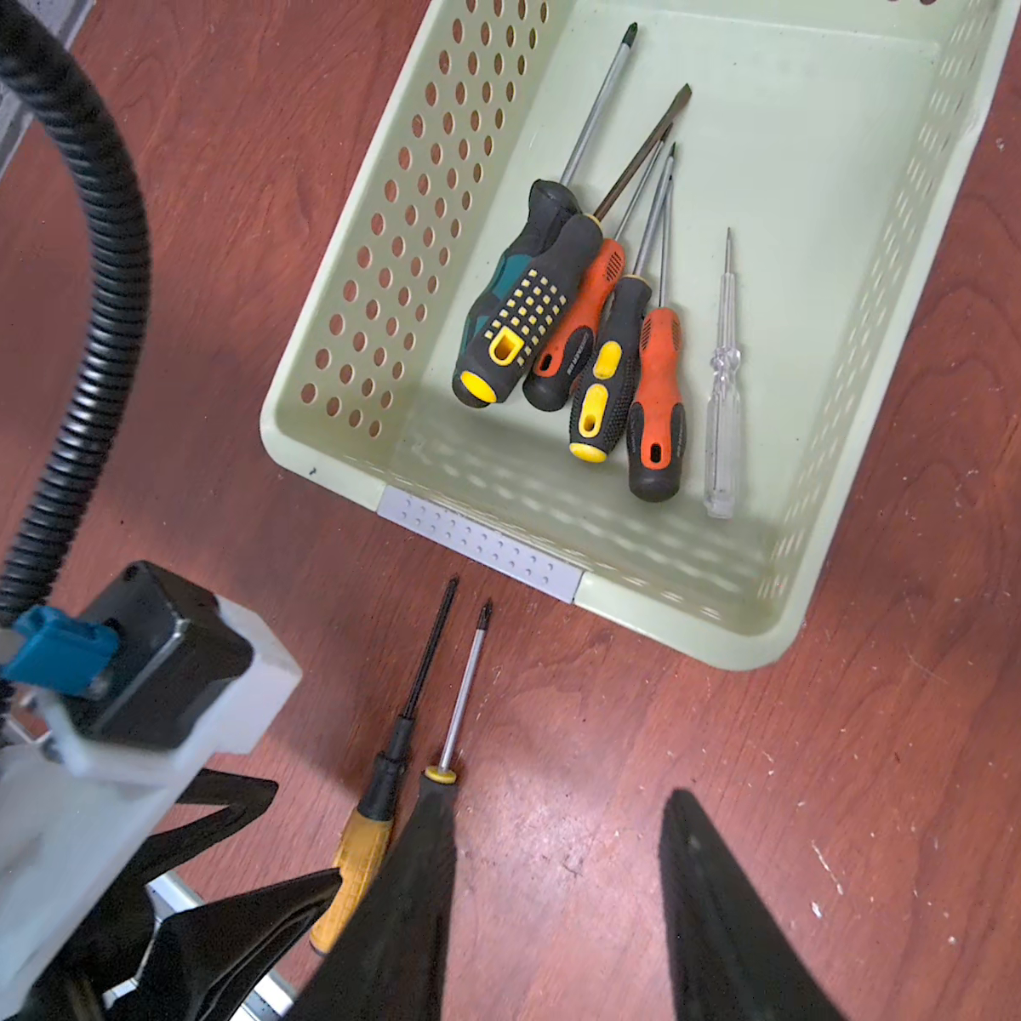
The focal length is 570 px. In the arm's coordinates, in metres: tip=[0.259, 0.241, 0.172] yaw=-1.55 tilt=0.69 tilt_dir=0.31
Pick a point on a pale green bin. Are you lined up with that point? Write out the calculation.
Pale green bin: at (841, 94)
Going straight down, the gripper lands at: (661, 706)
Error right in the image: about 0.094 m
Error up in the image: about 0.265 m
Image right, in the arm's axes = (cos(yaw), sin(yaw)) = (cos(-1.55), sin(-1.55)) = (0.021, -1.000)
Image up, in the arm's axes = (-sin(yaw), cos(yaw)) = (1.000, 0.021)
Move = error right * image right + error up * image up = 0.094 * (0.021, -1.000) + 0.265 * (1.000, 0.021) = (0.267, -0.088) m
Goal = tip + move = (0.259, 0.241) + (0.267, -0.088) = (0.526, 0.153) m
Length of the move = sqrt(0.267^2 + (-0.088)^2) = 0.281 m
Lined up (within 0.02 m)? 0.281 >= 0.02, so no
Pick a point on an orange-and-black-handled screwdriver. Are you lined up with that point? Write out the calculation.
Orange-and-black-handled screwdriver: at (564, 352)
Going straight down, the gripper lands at: (661, 706)
Error right in the image: about -0.039 m
Error up in the image: about 0.147 m
Image right, in the arm's axes = (cos(yaw), sin(yaw)) = (cos(-1.55), sin(-1.55)) = (0.021, -1.000)
Image up, in the arm's axes = (-sin(yaw), cos(yaw)) = (1.000, 0.021)
Move = error right * image right + error up * image up = -0.039 * (0.021, -1.000) + 0.147 * (1.000, 0.021) = (0.146, 0.042) m
Goal = tip + move = (0.259, 0.241) + (0.146, 0.042) = (0.405, 0.283) m
Length of the move = sqrt(0.146^2 + 0.042^2) = 0.152 m
Lined up (within 0.02 m)? 0.152 >= 0.02, so no
